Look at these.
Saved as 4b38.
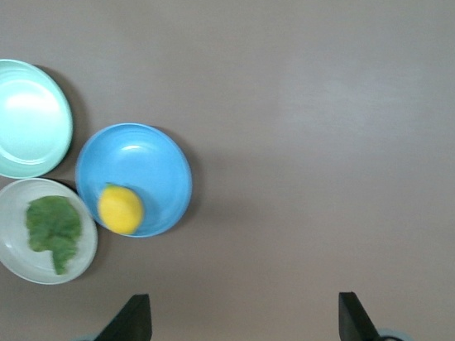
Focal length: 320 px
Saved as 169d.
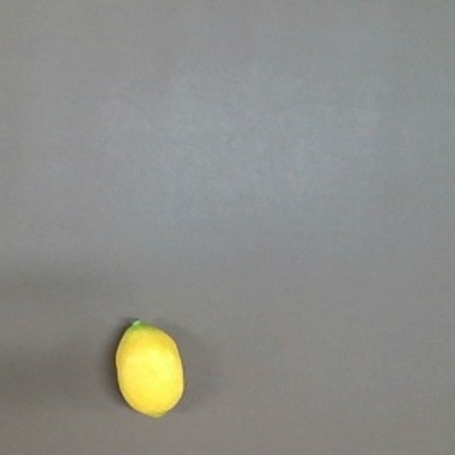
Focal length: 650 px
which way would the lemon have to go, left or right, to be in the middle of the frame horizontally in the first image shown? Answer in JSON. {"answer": "right"}
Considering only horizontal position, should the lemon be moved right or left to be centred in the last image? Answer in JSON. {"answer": "right"}
